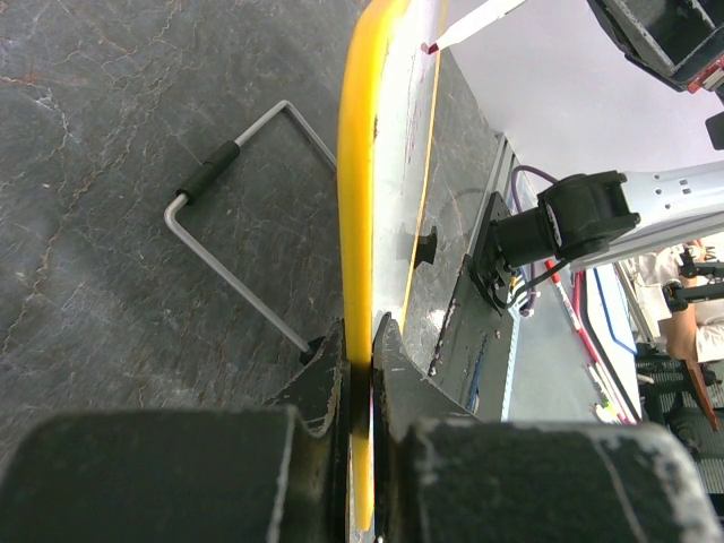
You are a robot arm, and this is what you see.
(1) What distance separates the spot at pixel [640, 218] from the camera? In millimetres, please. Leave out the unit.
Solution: 453
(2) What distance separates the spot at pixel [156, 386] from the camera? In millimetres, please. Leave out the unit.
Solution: 191
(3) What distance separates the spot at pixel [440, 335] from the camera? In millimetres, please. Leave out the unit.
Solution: 396
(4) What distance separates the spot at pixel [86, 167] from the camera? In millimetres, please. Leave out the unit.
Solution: 195
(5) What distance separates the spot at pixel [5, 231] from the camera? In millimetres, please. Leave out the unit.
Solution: 165
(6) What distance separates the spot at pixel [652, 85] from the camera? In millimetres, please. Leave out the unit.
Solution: 660
